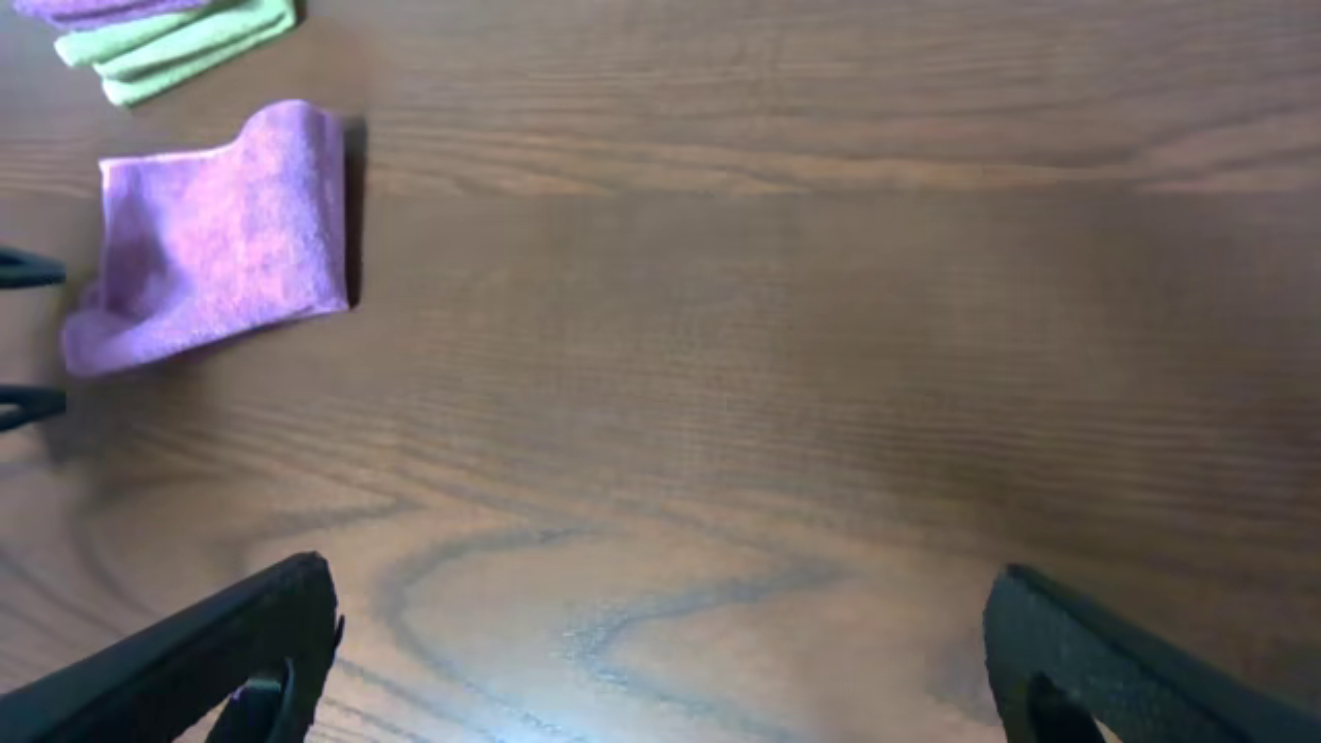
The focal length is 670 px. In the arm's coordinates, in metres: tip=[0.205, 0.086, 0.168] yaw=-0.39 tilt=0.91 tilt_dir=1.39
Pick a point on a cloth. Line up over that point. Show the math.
Cloth: pixel (221, 250)
Going straight down, the gripper lands at: (780, 664)
Offset right in the picture ≈ -0.287 m
Offset up in the picture ≈ 0.211 m
Picture right, in the arm's axes = (cos(yaw), sin(yaw)) = (cos(-0.39), sin(-0.39)) = (0.925, -0.380)
Picture up, in the arm's axes = (-sin(yaw), cos(yaw)) = (0.380, 0.925)
Move = offset right · picture right + offset up · picture up = -0.287 · (0.925, -0.380) + 0.211 · (0.380, 0.925) = (-0.185, 0.304) m
Goal = tip + move = (0.205, 0.086) + (-0.185, 0.304) = (0.020, 0.390) m
Length of the move = √((-0.185)² + 0.304²) = 0.356 m
Lined up to begin with (within 0.02 m)? 0.356 ≥ 0.02, so no
